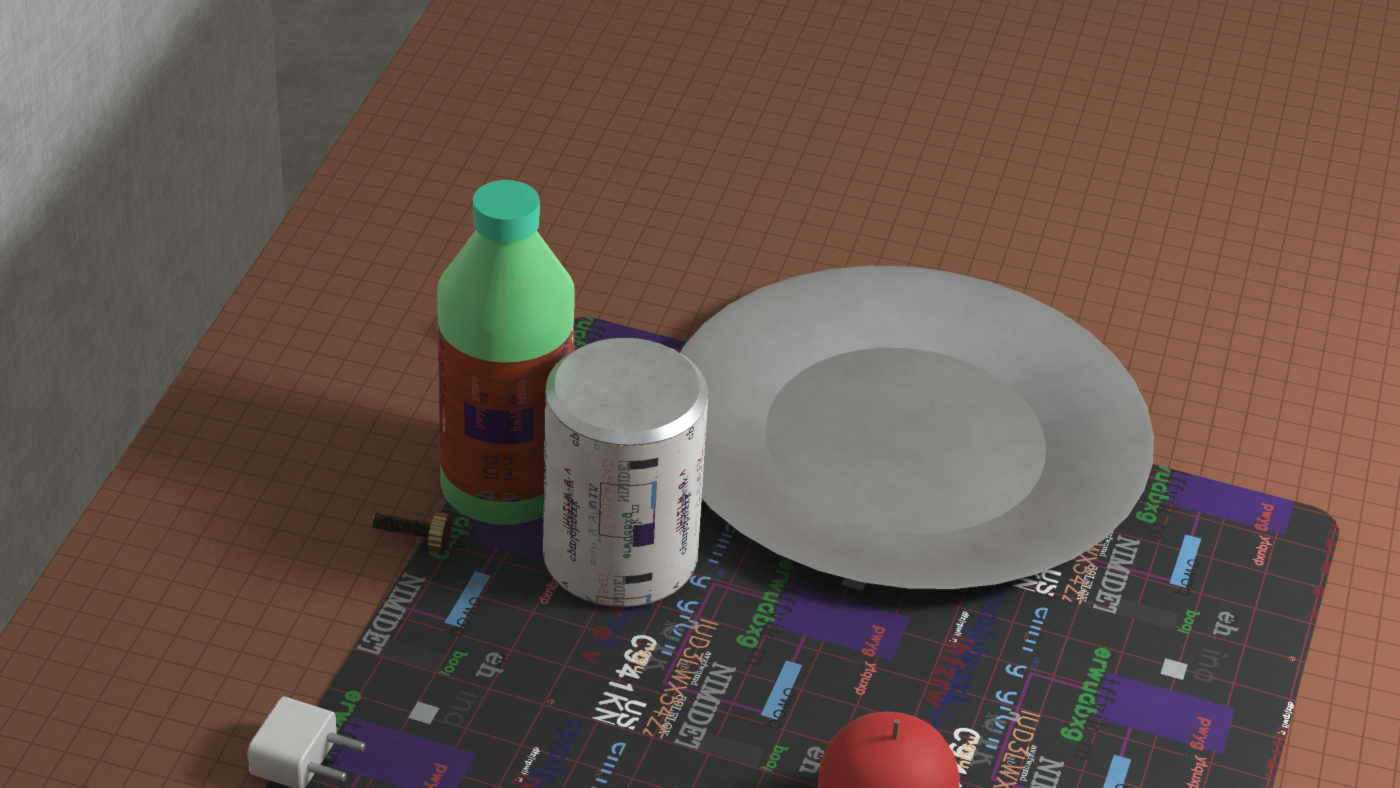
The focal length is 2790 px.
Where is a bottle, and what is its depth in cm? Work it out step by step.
Location: (500, 357)
Endpoints: (438, 352), (570, 352)
Size in the image = 570 - 438 = 132 px
Physical size ≈ 6.2 cm
Depth = focal length · physical size / size in the image = 2790 · 6.2 / 132 = 131.0 cm
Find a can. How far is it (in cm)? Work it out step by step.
Location: (623, 471)
Endpoints: (623, 606), (627, 338)
Size in the image = √((627 - 623)² + (606 - 338)²) = 268 px
Physical size ≈ 12.6 cm
Depth = focal length · physical size / size in the image = 2790 · 12.6 / 268 = 131.2 cm
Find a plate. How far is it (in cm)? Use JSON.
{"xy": [916, 427], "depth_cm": 141.9}
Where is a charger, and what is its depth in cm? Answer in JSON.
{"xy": [296, 744], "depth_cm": 121.5}
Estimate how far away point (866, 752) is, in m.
1.182
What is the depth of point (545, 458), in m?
1.291
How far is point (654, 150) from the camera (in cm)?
160.0
